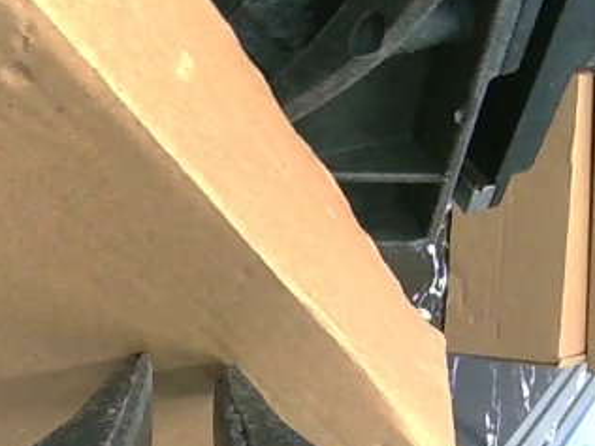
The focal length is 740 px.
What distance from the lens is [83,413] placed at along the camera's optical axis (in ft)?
0.34

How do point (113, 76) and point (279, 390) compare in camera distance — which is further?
point (279, 390)

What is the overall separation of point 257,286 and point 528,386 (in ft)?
1.55

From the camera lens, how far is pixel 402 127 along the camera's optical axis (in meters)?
0.18

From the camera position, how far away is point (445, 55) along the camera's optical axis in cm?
16.6

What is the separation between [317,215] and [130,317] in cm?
5.0

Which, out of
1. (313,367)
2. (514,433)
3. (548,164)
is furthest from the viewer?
(514,433)

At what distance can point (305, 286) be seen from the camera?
5.44 inches

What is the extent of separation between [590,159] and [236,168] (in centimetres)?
34.2

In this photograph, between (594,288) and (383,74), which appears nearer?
(383,74)

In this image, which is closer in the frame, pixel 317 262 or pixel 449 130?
pixel 317 262

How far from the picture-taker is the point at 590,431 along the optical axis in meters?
0.70

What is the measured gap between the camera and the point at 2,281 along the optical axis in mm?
120

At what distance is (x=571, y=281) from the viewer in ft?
1.35

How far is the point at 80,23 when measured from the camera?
0.324 ft

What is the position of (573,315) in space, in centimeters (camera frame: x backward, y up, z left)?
(-41.9, -5.1, -14.7)

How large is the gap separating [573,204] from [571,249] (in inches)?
0.93

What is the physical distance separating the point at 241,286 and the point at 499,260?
1.029 ft

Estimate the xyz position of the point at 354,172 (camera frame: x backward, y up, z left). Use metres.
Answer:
(-0.180, 0.012, -0.013)

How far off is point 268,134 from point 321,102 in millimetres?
16

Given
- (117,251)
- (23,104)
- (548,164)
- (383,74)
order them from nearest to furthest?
(23,104) → (117,251) → (383,74) → (548,164)

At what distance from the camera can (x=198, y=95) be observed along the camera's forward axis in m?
0.13

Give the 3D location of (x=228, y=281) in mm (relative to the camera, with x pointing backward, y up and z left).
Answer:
(-128, -10, 12)
